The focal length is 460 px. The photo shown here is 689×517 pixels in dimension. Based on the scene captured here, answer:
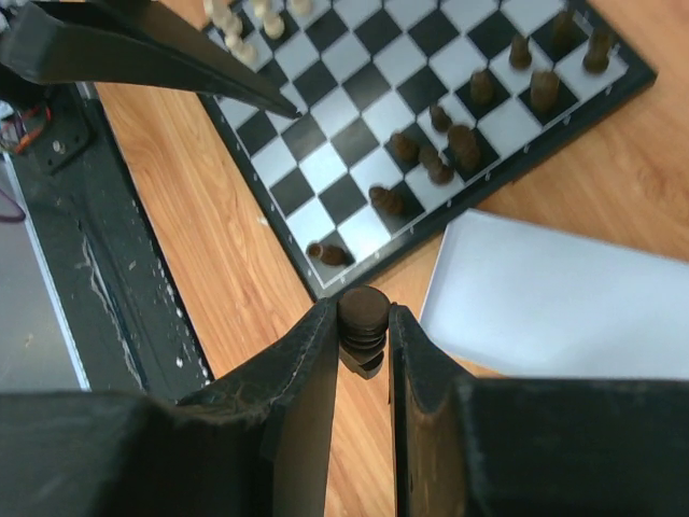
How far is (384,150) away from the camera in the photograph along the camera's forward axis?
34.3cm

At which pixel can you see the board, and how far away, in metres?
(361, 140), 0.352 metres

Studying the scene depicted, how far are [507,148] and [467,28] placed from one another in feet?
0.32

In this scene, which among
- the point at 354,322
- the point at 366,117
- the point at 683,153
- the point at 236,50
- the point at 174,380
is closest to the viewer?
the point at 354,322

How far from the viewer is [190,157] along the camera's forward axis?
436 millimetres

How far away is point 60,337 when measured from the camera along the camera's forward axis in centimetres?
46.7

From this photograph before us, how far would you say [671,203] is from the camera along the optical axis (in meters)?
0.28

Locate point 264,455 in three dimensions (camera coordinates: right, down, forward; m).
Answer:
(-0.011, 0.027, 0.066)

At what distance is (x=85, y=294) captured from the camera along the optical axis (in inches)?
18.14

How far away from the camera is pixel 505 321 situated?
12.17 inches

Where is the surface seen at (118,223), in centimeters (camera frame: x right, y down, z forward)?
(-21.4, -3.4, 45.8)

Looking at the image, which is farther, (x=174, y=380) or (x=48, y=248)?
(x=48, y=248)

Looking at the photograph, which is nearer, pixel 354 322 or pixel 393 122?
pixel 354 322

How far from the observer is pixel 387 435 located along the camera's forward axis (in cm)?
33.5

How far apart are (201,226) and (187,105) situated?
12.0 centimetres

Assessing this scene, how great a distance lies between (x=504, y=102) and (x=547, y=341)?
0.17m

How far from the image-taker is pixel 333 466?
34.8 centimetres

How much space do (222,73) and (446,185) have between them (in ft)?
0.59
